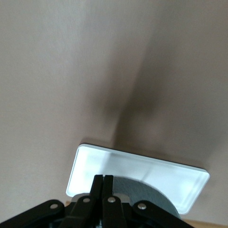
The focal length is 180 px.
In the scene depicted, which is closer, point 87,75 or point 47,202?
point 47,202

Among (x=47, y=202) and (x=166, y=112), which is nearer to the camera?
(x=47, y=202)

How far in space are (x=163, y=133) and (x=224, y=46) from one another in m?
0.152

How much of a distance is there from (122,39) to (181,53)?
0.083 meters

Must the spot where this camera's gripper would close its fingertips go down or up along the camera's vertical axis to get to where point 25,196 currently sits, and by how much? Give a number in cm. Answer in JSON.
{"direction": "down", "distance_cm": 8.4}

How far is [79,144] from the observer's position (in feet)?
0.964

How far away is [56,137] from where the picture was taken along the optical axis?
0.939 ft

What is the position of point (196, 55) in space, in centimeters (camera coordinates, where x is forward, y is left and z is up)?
(25.4, -11.4, 8.1)

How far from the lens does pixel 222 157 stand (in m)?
0.325

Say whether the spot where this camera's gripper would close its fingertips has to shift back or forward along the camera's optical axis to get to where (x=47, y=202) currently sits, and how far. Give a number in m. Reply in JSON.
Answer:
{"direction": "back", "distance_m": 0.053}

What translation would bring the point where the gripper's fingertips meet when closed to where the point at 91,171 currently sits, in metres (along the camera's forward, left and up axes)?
(0.150, 0.028, -0.035)

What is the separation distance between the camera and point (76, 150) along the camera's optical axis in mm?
298

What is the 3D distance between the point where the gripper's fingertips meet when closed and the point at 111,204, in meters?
0.053

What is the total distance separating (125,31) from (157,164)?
0.718ft

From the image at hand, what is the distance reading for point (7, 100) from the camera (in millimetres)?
259

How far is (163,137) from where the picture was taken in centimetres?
30.0

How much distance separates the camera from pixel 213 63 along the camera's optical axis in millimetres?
259

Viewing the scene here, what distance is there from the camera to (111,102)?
0.271 meters

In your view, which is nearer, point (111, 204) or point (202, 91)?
point (111, 204)

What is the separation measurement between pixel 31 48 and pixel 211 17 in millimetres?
235

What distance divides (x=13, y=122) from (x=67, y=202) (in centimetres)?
17.0

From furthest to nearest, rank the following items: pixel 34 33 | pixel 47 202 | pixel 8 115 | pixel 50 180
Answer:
pixel 50 180
pixel 8 115
pixel 34 33
pixel 47 202

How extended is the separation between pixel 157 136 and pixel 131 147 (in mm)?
47

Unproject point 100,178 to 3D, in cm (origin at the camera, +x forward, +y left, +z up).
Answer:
(15.3, 1.1, -5.4)

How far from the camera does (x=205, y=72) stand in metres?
0.263

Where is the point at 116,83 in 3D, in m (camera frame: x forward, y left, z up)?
(0.261, -0.004, 0.043)

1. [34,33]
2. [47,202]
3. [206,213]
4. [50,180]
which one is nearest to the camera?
[47,202]
